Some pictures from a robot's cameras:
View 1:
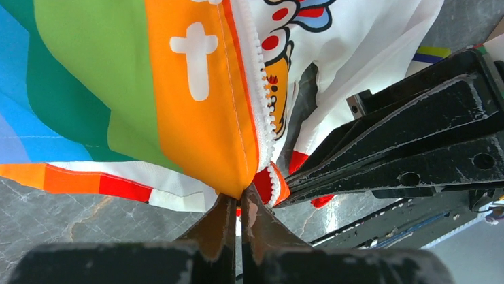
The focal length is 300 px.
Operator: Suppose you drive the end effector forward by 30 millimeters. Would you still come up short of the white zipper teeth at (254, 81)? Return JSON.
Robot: {"answer": false}
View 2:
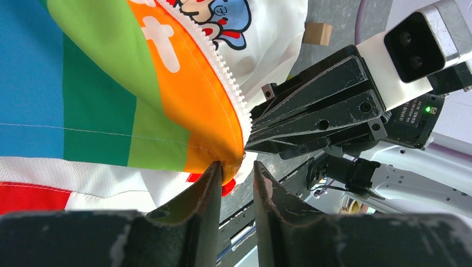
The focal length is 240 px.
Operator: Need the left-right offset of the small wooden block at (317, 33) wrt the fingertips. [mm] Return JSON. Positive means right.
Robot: {"right_mm": 118}
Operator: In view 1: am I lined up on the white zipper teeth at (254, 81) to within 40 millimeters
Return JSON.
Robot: {"answer": false}
